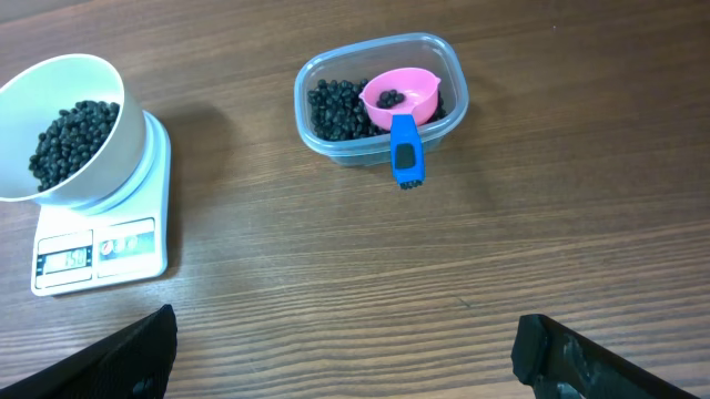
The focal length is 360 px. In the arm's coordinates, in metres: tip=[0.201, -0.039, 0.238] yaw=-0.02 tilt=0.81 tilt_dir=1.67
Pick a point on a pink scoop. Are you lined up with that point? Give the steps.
Pink scoop: pixel (413, 81)
Going straight down, the gripper lands at: (385, 337)
Error right in the image ≈ 0.036 m
Error up in the image ≈ 0.249 m
Image right, in the arm's axes = (cos(yaw), sin(yaw)) = (cos(-0.02), sin(-0.02)) = (1.000, -0.020)
Image up, in the arm's axes = (-sin(yaw), cos(yaw)) = (0.020, 1.000)
Move = error right × image right + error up × image up = 0.036 × (1.000, -0.020) + 0.249 × (0.020, 1.000) = (0.041, 0.248) m
Target = tip + move = (0.201, -0.039) + (0.041, 0.248) = (0.242, 0.209) m
Length of the move = √(0.041² + 0.248²) = 0.251 m
Lined up (within 0.02 m)? 0.251 ≥ 0.02, so no
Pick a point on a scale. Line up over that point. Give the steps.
Scale: pixel (100, 239)
Going straight down, the gripper lands at: (385, 337)
Error right in the image ≈ -0.304 m
Error up in the image ≈ 0.095 m
Image right, in the arm's axes = (cos(yaw), sin(yaw)) = (cos(-0.02), sin(-0.02)) = (1.000, -0.020)
Image up, in the arm's axes = (-sin(yaw), cos(yaw)) = (0.020, 1.000)
Move = error right × image right + error up × image up = -0.304 × (1.000, -0.020) + 0.095 × (0.020, 1.000) = (-0.302, 0.101) m
Target = tip + move = (0.201, -0.039) + (-0.302, 0.101) = (-0.101, 0.062) m
Length of the move = √((-0.302)² + 0.101²) = 0.318 m
Lined up before the move (within 0.02 m)? 0.318 ≥ 0.02, so no
